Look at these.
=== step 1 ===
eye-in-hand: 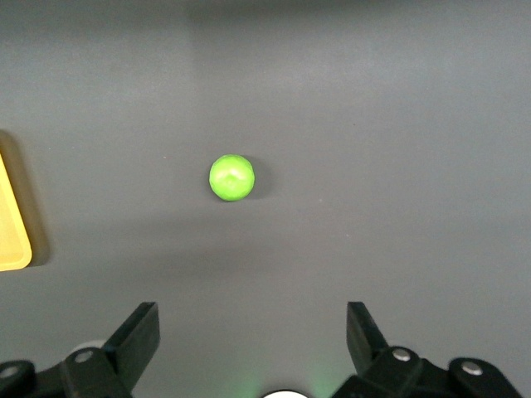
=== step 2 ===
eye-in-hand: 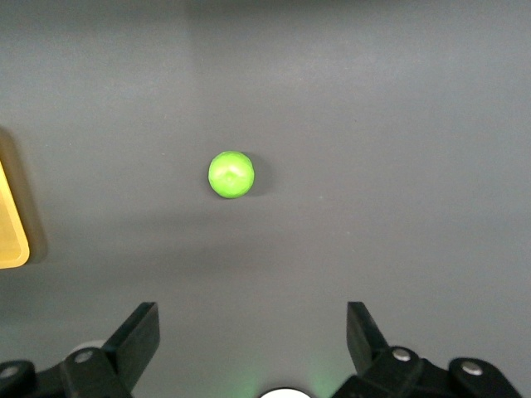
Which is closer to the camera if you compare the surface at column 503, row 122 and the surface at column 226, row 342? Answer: surface at column 503, row 122
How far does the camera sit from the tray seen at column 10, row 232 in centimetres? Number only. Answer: 59.4
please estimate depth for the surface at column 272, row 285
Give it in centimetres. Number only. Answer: 63.4
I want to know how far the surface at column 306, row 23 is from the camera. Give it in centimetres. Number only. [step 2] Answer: 51.1
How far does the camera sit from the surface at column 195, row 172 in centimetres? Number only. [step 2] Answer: 57.5
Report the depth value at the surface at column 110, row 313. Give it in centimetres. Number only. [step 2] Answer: 65.2
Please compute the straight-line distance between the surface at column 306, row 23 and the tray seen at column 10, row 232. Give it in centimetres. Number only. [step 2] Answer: 64.9
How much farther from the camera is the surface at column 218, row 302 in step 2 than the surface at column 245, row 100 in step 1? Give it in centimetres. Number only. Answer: 9.6
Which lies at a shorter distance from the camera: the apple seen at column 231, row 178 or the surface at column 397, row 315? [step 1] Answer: apple seen at column 231, row 178
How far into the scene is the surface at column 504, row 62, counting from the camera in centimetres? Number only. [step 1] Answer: 53.2
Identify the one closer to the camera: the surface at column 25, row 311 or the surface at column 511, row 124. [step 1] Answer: surface at column 511, row 124
